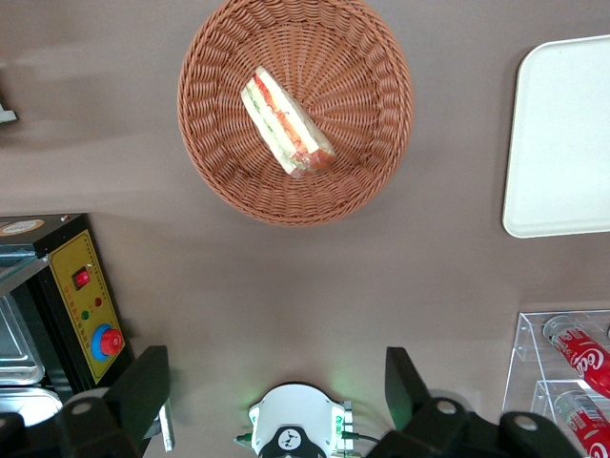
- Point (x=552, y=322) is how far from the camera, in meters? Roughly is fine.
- About 0.62 meters
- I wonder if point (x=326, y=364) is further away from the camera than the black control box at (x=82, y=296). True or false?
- True
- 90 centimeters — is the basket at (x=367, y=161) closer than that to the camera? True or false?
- True
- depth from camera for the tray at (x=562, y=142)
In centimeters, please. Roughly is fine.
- About 50 centimeters
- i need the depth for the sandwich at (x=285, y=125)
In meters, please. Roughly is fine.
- About 0.42 meters
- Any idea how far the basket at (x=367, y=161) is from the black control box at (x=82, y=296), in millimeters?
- About 470 millimeters
